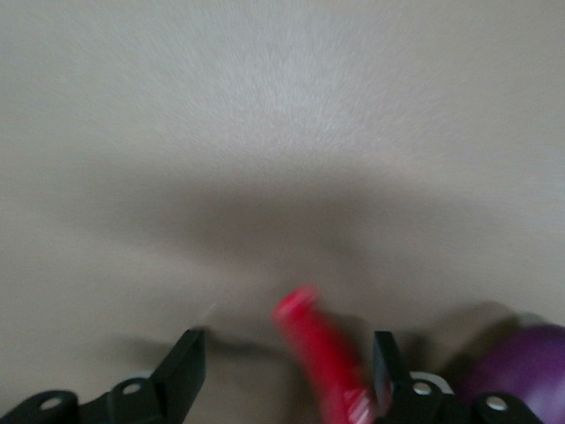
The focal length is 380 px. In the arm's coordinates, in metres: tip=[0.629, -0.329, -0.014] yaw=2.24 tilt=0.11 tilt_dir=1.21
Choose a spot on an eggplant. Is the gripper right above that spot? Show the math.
Eggplant: at (529, 375)
Spot straight below the gripper: (289, 346)
Gap right in the image ~ 0.086 m
Gap up in the image ~ 0.004 m
Image right, in the arm's axes = (cos(yaw), sin(yaw)) = (cos(2.24), sin(2.24)) = (-0.620, 0.784)
Image up, in the arm's axes = (-sin(yaw), cos(yaw)) = (-0.784, -0.620)
Move = gap right * image right + gap up * image up = 0.086 * (-0.620, 0.784) + 0.004 * (-0.784, -0.620) = (-0.056, 0.065) m
Target = tip + move = (0.629, -0.329) + (-0.056, 0.065) = (0.573, -0.264) m
Distance to move = sqrt((-0.056)**2 + 0.065**2) = 0.086 m
Lined up (within 0.02 m)? 0.086 >= 0.02, so no
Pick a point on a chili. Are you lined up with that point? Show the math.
Chili: at (324, 361)
Spot straight below the gripper: (289, 346)
Gap right in the image ~ 0.014 m
Gap up in the image ~ 0.009 m, after correcting for the viewing angle (in raw pixels, the point is below the landing spot)
Image right, in the arm's axes = (cos(yaw), sin(yaw)) = (cos(2.24), sin(2.24)) = (-0.620, 0.784)
Image up, in the arm's axes = (-sin(yaw), cos(yaw)) = (-0.784, -0.620)
Move = gap right * image right + gap up * image up = 0.014 * (-0.620, 0.784) + 0.009 * (-0.784, -0.620) = (-0.016, 0.005) m
Target = tip + move = (0.629, -0.329) + (-0.016, 0.005) = (0.613, -0.324) m
Distance to move = sqrt((-0.016)**2 + 0.005**2) = 0.017 m
Lined up (within 0.02 m)? 0.017 < 0.02, so yes
